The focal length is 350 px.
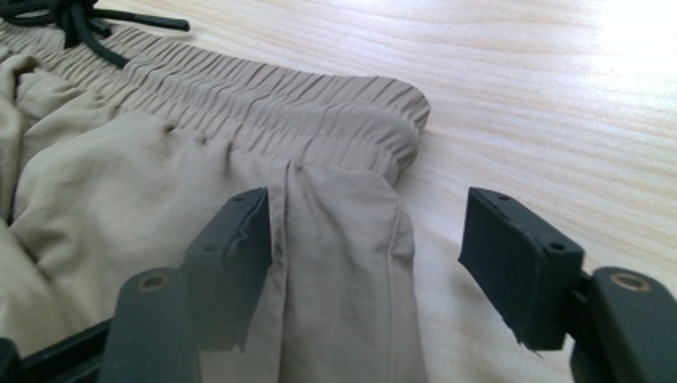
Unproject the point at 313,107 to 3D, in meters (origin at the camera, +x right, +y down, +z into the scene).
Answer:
(-0.011, -0.040, 0.162)

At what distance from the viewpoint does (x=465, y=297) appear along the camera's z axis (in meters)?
0.121

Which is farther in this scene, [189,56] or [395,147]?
[189,56]

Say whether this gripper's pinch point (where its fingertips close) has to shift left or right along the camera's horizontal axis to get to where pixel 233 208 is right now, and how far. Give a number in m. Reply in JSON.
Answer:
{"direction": "left", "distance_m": 0.036}

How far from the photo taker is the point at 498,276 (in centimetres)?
8.0

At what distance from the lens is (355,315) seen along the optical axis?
0.316ft

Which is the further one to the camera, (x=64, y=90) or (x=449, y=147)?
(x=64, y=90)

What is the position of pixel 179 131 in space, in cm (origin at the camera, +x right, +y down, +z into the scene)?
(-7.9, -3.1, 17.4)

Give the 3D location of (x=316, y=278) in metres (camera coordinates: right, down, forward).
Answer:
(-0.006, 0.027, 0.107)

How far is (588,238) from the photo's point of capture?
12.1cm

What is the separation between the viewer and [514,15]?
176 millimetres

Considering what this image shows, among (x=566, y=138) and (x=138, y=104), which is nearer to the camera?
(x=566, y=138)

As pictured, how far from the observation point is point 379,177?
4.80 inches

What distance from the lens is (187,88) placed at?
187mm

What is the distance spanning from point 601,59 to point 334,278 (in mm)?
156

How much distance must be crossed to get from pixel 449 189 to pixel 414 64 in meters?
0.071

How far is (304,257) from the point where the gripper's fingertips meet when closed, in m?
0.024

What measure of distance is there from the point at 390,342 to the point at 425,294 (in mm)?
37

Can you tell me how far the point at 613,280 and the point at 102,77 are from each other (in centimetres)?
25.7

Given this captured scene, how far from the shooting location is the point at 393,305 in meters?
0.094

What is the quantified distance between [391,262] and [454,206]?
0.161 feet

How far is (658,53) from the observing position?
151 millimetres

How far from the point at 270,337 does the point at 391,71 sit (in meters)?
0.135

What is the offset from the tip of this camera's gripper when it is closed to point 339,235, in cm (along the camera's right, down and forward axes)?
(-0.8, 0.6, 0.1)

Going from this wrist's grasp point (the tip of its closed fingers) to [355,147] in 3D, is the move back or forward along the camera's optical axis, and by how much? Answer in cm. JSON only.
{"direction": "forward", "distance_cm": 2.8}
